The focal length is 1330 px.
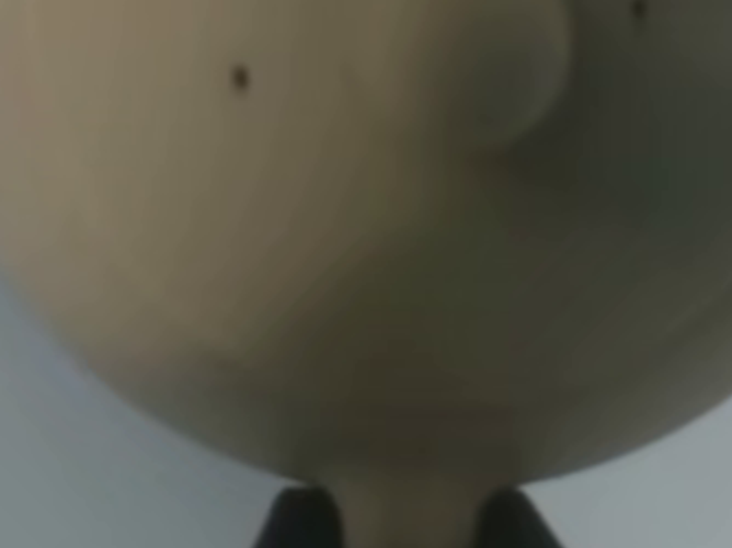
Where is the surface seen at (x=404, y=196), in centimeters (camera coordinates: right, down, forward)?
(0.3, -0.6, 9.9)

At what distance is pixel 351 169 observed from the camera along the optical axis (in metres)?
0.10

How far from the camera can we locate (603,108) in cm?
9.8

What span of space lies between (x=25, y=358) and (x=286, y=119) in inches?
12.29

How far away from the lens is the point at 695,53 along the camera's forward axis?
0.324ft

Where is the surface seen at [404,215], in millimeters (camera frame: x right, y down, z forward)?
(3, -4, 99)

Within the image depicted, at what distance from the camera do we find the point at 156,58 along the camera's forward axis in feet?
0.33

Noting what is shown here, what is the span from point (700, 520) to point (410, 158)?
0.24 m

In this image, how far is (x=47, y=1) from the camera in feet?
0.33

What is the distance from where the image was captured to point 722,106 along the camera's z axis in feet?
0.33

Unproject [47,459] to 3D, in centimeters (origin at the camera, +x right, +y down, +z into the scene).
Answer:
(-9.3, 5.4, 39.2)

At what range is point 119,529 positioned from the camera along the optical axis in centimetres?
39.6

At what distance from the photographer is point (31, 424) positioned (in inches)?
15.42

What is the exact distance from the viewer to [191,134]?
10.0 cm

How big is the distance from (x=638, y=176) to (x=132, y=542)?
1.052 ft
